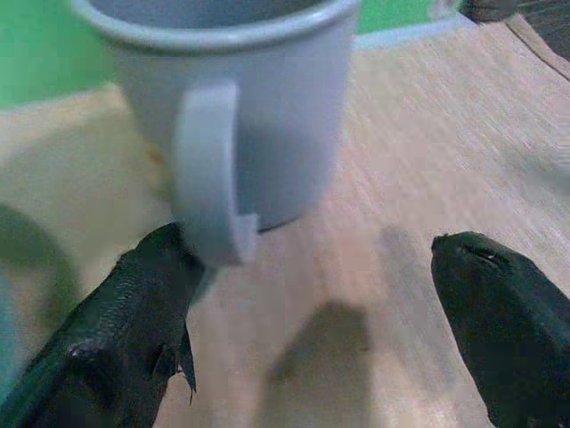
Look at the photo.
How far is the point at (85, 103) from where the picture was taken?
Approximately 18.0 cm.
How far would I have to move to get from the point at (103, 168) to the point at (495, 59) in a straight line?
Approximately 22.9 cm.
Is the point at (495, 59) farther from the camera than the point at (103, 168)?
Yep.
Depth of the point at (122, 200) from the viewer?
Approximately 15.7 cm.
